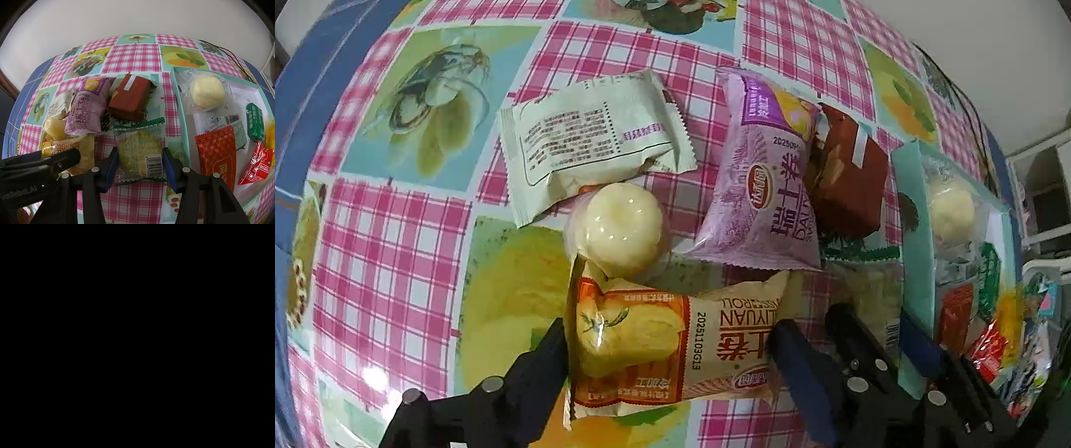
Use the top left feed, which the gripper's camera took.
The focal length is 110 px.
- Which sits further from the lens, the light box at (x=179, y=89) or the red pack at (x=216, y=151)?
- the light box
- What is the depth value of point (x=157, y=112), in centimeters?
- about 15.1 cm
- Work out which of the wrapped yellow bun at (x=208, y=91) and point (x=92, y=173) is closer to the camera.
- point (x=92, y=173)
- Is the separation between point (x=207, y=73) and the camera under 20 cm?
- yes
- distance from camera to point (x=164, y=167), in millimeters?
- about 100 mm
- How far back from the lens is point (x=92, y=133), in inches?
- about 4.8 in
